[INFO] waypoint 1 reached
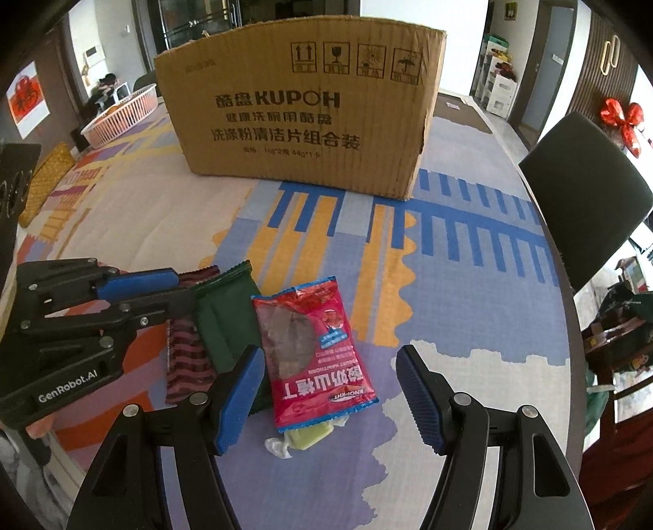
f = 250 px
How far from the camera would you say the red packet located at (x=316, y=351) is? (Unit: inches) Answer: 4.9 in
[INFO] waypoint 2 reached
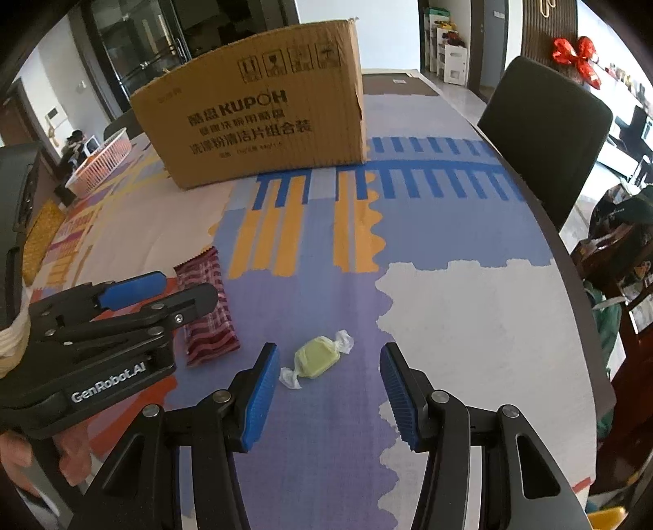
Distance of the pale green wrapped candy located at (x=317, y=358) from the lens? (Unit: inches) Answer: 5.4 in
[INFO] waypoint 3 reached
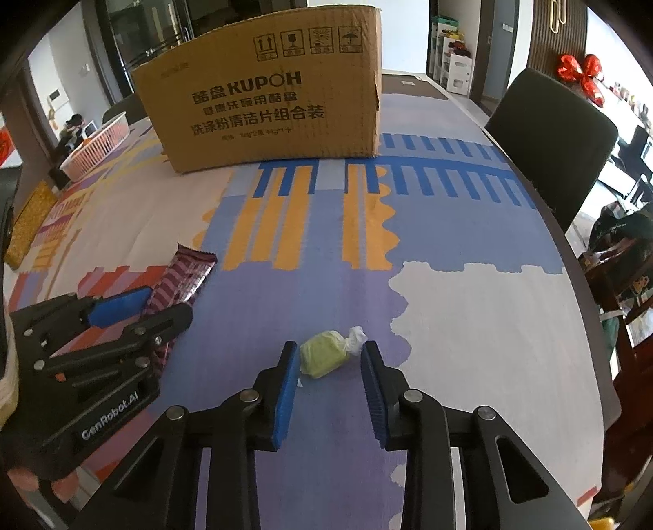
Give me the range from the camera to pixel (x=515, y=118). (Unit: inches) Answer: 16.8 in
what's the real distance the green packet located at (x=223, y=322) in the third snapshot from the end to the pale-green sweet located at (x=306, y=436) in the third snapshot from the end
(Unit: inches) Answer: 3.1 in
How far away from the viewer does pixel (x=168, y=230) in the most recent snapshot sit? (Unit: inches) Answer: 7.6 in
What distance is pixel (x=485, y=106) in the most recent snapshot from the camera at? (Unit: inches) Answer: 81.6 in
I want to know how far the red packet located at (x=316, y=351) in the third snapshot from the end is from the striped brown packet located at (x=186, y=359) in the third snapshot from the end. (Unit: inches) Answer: 3.3 in
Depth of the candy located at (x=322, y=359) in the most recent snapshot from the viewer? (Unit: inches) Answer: 4.7 in
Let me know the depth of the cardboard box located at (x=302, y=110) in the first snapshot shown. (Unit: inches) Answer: 5.8 in
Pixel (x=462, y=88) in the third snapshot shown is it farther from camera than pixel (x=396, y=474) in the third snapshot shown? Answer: yes
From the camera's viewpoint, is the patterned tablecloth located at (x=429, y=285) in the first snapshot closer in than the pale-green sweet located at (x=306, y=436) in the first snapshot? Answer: no
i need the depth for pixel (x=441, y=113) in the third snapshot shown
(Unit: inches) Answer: 11.3 in
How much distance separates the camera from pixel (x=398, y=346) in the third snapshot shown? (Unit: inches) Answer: 5.1 in
